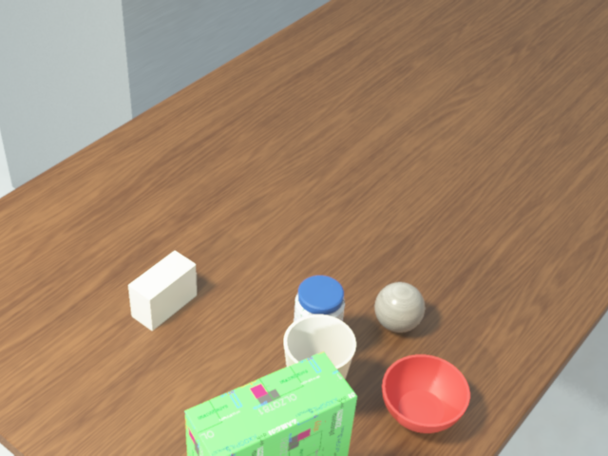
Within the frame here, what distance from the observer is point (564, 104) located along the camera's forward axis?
5.403 ft

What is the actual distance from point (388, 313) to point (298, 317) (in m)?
0.126

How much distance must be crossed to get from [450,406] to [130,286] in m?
0.433

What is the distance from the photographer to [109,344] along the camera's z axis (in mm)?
1201

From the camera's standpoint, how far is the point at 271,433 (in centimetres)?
87.1

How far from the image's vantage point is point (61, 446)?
108.9 cm

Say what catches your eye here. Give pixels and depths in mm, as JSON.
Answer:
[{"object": "bowl", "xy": [425, 393], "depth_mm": 1164}, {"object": "ball", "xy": [400, 307], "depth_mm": 1196}, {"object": "block", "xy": [162, 290], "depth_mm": 1194}]

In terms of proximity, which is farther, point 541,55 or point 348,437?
point 541,55

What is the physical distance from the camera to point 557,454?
6.780 ft

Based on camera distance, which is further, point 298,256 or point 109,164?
point 109,164

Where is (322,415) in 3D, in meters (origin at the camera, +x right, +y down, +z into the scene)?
(0.018, 0.182, 0.897)

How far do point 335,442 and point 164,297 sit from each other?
0.359 metres

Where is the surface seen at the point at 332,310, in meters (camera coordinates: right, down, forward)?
(0.034, 0.100, 1.129)

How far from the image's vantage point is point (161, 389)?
1.154m

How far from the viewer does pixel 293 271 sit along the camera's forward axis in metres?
1.312

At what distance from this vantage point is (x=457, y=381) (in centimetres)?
114.5

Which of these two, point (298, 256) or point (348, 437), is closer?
point (348, 437)

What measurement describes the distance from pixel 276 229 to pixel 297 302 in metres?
0.242
